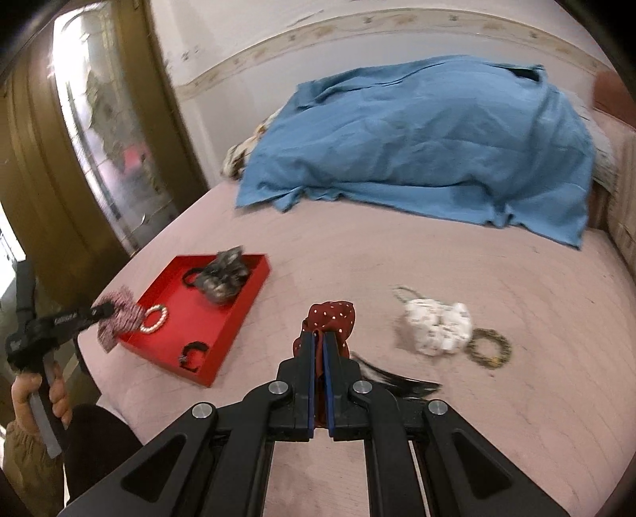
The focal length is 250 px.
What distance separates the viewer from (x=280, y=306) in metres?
0.362

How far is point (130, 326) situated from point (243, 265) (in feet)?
0.677

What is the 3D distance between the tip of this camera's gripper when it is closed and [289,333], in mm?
201

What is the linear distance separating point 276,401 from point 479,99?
60.9cm

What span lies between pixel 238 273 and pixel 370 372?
251 millimetres

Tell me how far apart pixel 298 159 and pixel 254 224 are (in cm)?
20.8

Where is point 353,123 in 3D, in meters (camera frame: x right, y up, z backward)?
(0.102, 0.389, -0.537)

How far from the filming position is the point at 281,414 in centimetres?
7.1

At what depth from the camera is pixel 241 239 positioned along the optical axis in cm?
53.3

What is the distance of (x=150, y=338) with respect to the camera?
34.6 cm

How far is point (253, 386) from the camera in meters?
0.267

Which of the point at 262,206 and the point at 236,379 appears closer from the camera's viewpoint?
the point at 236,379

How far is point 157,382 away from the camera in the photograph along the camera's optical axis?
0.922 feet

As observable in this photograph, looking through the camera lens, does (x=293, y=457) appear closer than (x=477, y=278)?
Yes

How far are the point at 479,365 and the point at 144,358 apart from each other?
48.5 centimetres

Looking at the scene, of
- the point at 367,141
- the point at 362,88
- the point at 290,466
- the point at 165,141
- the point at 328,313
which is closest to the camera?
the point at 328,313

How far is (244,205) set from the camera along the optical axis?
0.620m

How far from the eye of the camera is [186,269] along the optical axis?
0.483 meters

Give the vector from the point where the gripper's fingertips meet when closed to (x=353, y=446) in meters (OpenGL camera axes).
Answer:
(0.038, -0.133, -0.066)

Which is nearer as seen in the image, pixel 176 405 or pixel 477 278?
pixel 176 405

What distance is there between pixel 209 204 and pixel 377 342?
2.352 ft

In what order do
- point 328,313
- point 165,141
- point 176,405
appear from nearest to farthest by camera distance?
point 328,313, point 176,405, point 165,141

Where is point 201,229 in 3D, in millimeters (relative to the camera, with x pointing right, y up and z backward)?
(-318, 127, -630)

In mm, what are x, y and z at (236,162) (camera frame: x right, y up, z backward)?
(-269, 389, -754)

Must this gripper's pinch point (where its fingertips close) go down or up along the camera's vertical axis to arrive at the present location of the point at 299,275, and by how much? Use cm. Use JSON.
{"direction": "up", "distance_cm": 3.4}

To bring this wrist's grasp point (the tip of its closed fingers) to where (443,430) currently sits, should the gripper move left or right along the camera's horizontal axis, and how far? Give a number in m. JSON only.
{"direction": "right", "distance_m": 0.038}

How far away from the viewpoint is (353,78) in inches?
24.25
